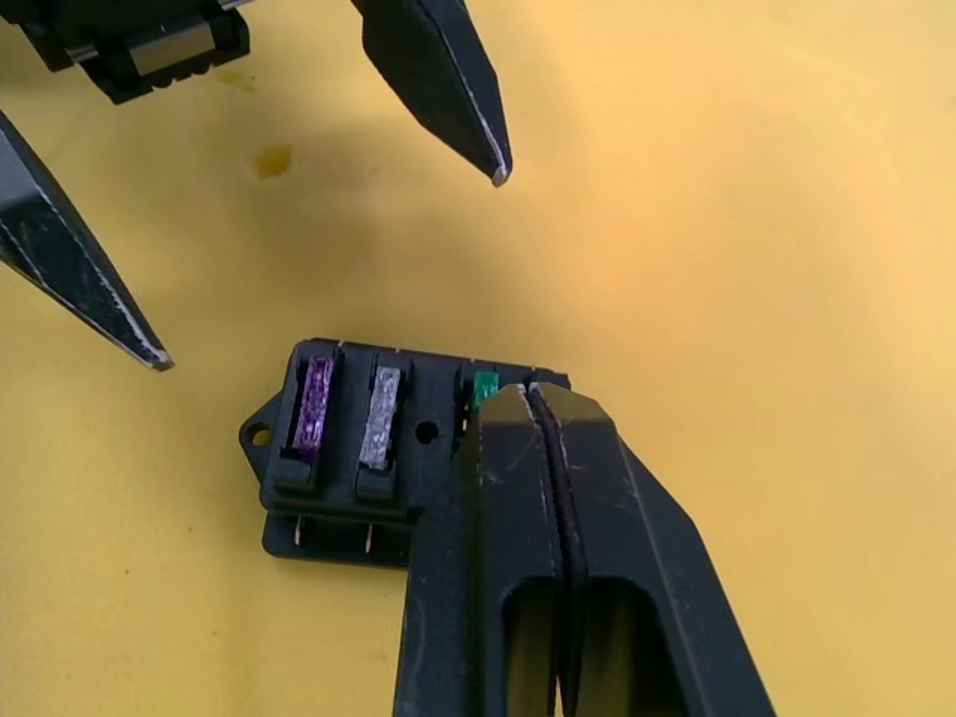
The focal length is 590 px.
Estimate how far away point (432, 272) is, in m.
0.162
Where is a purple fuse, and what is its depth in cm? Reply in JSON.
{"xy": [309, 421], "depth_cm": 12.6}
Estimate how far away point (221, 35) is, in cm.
13.6
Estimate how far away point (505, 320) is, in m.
0.160
